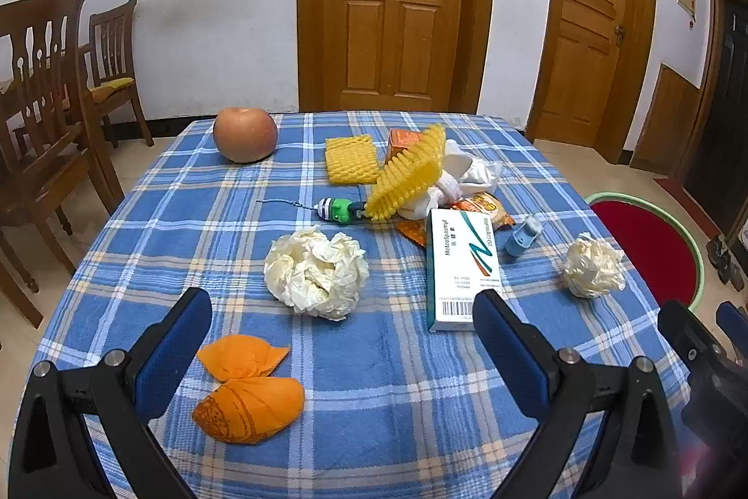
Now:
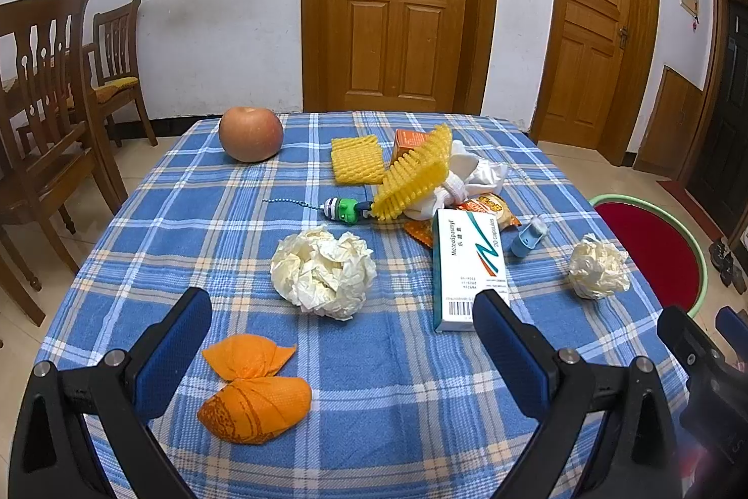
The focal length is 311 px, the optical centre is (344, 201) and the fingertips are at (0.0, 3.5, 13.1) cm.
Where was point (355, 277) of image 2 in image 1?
[347, 277]
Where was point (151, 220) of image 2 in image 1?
[146, 221]
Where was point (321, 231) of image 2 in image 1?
[314, 232]
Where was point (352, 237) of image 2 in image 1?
[345, 237]
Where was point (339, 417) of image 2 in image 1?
[332, 417]
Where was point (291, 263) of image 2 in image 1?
[284, 264]
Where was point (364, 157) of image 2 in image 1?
[358, 157]
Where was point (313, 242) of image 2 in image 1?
[306, 243]
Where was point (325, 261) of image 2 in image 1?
[317, 262]
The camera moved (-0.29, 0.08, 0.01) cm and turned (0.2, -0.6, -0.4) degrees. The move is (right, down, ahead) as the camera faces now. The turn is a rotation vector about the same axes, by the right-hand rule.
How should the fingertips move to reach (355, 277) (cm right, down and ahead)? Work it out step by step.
Match in image 1: (347, 277)
Lens distortion: small
Corrected for the turn = (347, 277) rotated by (-0.2, 0.6, 0.4) degrees = (350, 278)
Disparity in x = 350 - 355 = -5 px, too small to triangulate
Depth by eye: about 17.2 cm
Right of the camera = (x - centre x) * depth / focal length = (355 - 344) * 17.2 / 311 = 0.6 cm
Down from the camera = (y - centre y) * depth / focal length = (277 - 201) * 17.2 / 311 = 4.2 cm
From the fingertips = (right, down, depth) - fingertips = (0.6, 4.2, 17.2) - (0.0, 3.5, 13.1) = (0.6, 0.7, 4.1) cm
Is that point where the fingertips would close? no
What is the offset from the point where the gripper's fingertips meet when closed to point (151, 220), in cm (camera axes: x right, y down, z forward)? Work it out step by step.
Match in image 1: (146, 221)
Lens distortion: too large to triangulate
Depth by eye: about 26.7 cm
Right of the camera: about -19.2 cm
Down from the camera: about 1.9 cm
From the fingertips = (right, down, depth) - fingertips = (-19.2, 1.9, 26.7) - (0.0, 3.5, 13.1) = (-19.2, -1.6, 13.6) cm
Is that point where the fingertips would close? no
